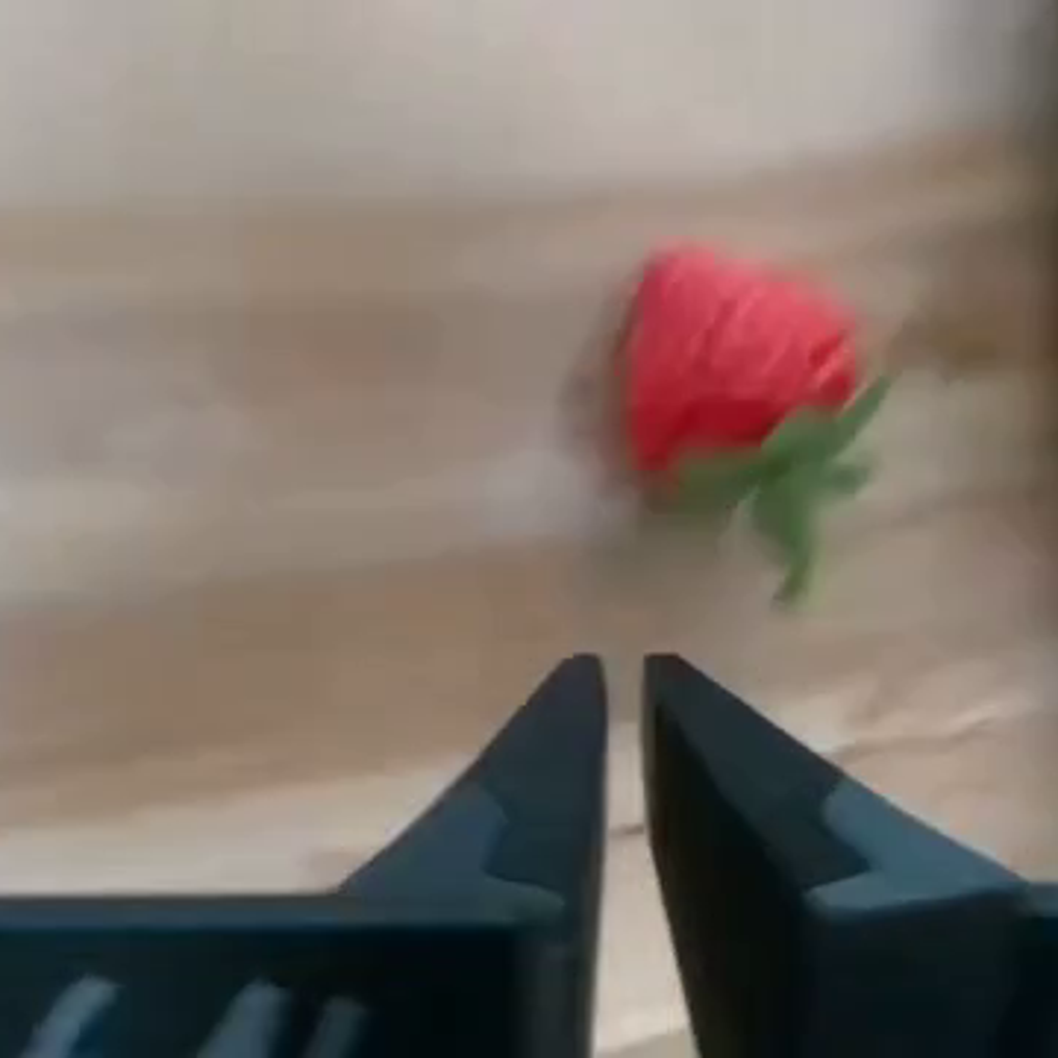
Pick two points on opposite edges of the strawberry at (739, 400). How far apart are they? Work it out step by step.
Real span ≈ 3.8 cm
Opposite edges: (685, 503), (802, 282)
Span in the image = sqrt((802 - 685)^2 + (503 - 282)^2) = 250 px
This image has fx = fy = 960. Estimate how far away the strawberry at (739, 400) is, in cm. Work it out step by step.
Distance = focal length * real span / span in the image = 960 * 3.8 / 250 = 14.6 cm
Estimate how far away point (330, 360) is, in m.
0.138
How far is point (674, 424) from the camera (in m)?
0.144
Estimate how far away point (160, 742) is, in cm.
13.9
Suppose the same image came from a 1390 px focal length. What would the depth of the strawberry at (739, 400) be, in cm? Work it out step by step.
Distance = focal length * real span / span in the image = 1390 * 3.8 / 250 = 21.1 cm
